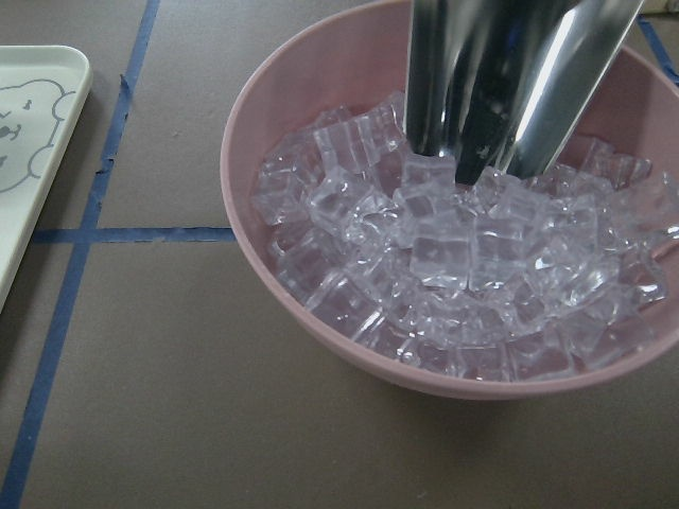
Input: Depth-wise, which is further back, point [143, 136] or point [6, 466]?
Output: point [143, 136]
Input: From this vantage point, how far off is point [11, 341]? I need it in inches.
Output: 10.2 in
Input: I'm trying to figure out if point [112, 211] or point [143, 457] is closer to the camera. Which?
Output: point [143, 457]
Input: Verify: point [323, 180] has smaller depth from the camera than point [90, 69]. Yes or no?
Output: yes
Input: What is the distance between point [143, 457] and point [143, 136], measured point to point? I need it in inches.
Output: 8.2 in
